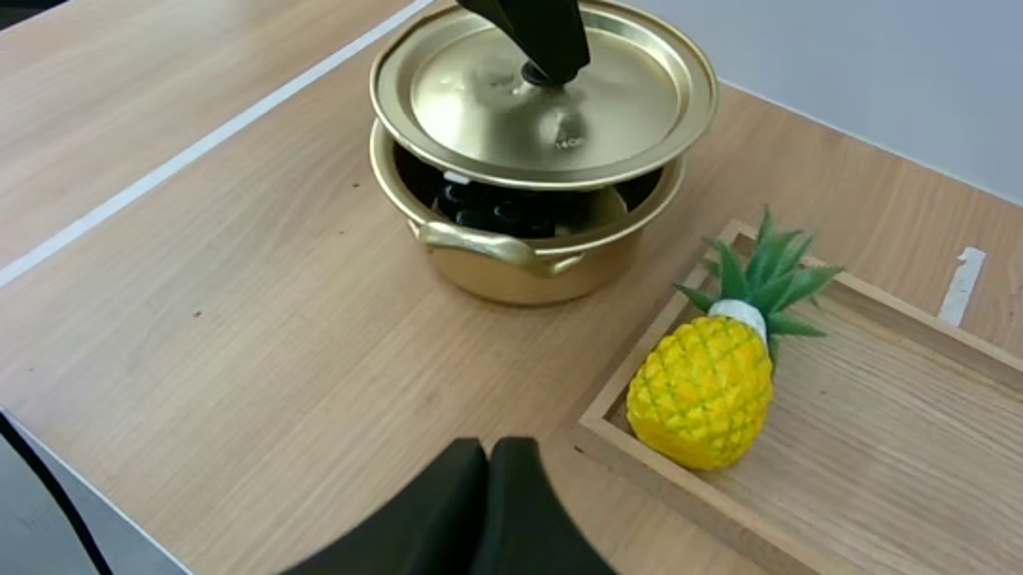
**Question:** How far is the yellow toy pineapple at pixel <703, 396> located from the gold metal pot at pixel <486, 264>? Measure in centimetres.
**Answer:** 12.8

